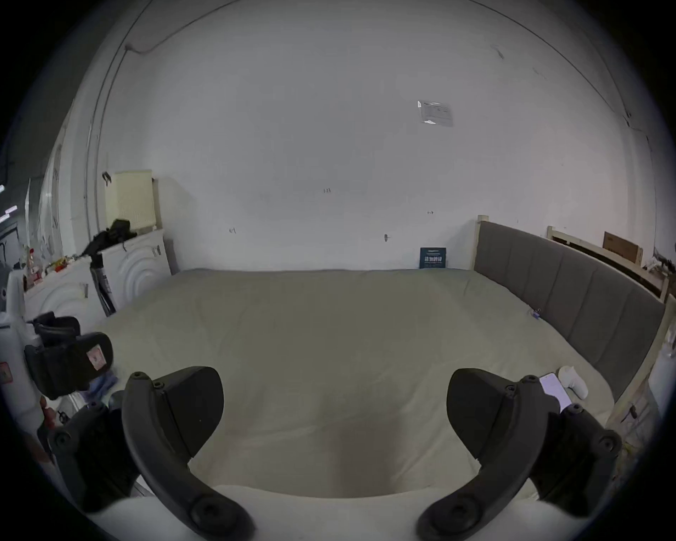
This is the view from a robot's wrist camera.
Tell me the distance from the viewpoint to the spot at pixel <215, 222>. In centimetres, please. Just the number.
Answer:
118.6
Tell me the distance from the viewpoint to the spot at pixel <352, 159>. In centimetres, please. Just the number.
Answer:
102.3
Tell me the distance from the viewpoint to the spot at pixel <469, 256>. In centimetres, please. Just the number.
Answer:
115.6
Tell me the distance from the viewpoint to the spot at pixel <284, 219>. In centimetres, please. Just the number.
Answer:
115.8
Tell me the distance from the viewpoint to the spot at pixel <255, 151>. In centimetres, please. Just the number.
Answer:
102.3
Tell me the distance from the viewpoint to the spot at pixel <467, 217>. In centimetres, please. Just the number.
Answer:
107.9
